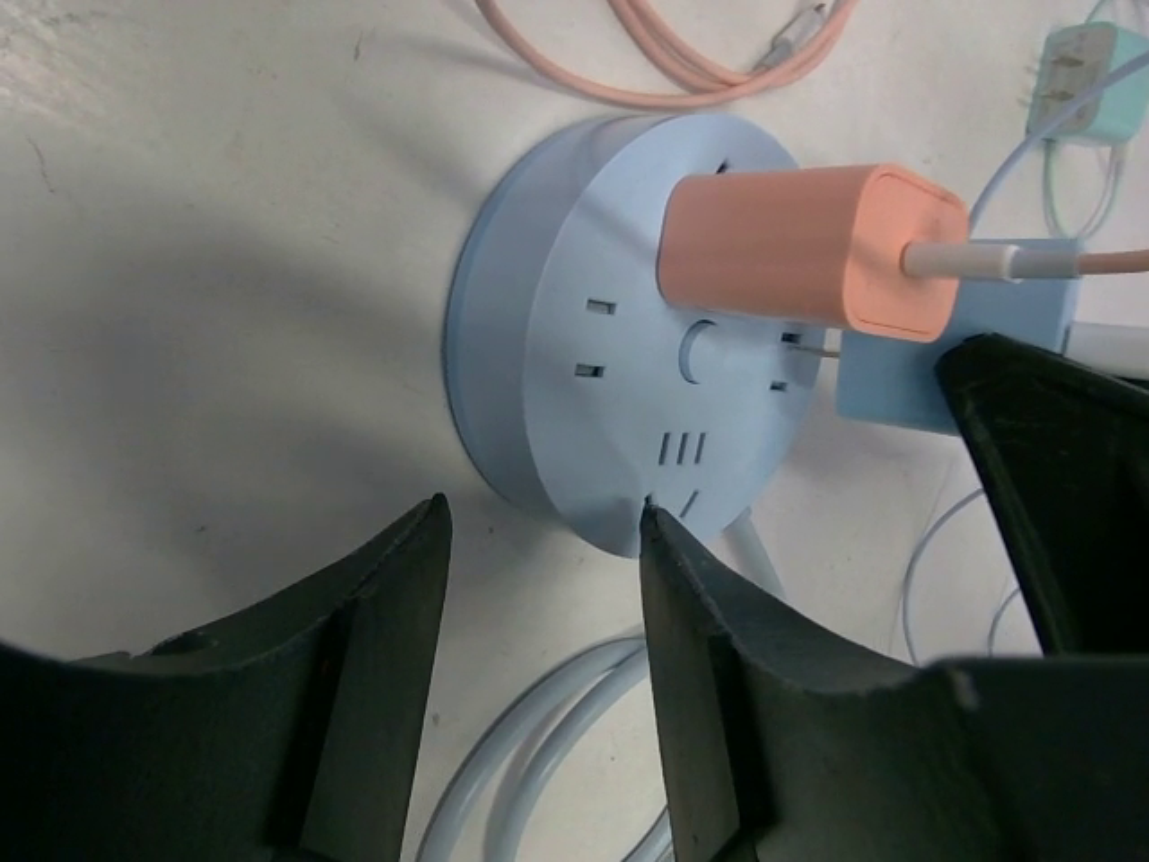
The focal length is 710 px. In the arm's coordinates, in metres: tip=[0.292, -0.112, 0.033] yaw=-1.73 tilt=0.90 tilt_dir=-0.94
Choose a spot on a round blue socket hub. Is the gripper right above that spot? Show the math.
Round blue socket hub: pixel (593, 358)
Where the gripper would land: (526, 510)
Error right in the image ≈ 0.010 m
Error up in the image ≈ 0.034 m
Image right, in the arm's axes = (cos(yaw), sin(yaw)) = (cos(-1.73), sin(-1.73)) = (-0.159, -0.987)
Image up, in the arm's axes = (-sin(yaw), cos(yaw)) = (0.987, -0.159)
Move = error right · image right + error up · image up = 0.010 · (-0.159, -0.987) + 0.034 · (0.987, -0.159) = (0.032, -0.015) m
Goal = tip + move = (0.292, -0.112) + (0.032, -0.015) = (0.324, -0.127) m
Distance to move = √(0.032² + (-0.015)²) = 0.035 m
Lined up (within 0.02 m)? 0.035 ≥ 0.02, so no
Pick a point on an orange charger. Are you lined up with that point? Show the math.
Orange charger: pixel (806, 252)
Where the gripper would land: (526, 510)
Error right in the image ≈ 0.025 m
Error up in the image ≈ 0.056 m
Image right, in the arm's axes = (cos(yaw), sin(yaw)) = (cos(-1.73), sin(-1.73)) = (-0.159, -0.987)
Image up, in the arm's axes = (-sin(yaw), cos(yaw)) = (0.987, -0.159)
Move = error right · image right + error up · image up = 0.025 · (-0.159, -0.987) + 0.056 · (0.987, -0.159) = (0.051, -0.034) m
Goal = tip + move = (0.292, -0.112) + (0.051, -0.034) = (0.343, -0.146) m
Distance to move = √(0.051² + (-0.034)²) = 0.061 m
Lined up (within 0.02 m)? 0.061 ≥ 0.02, so no
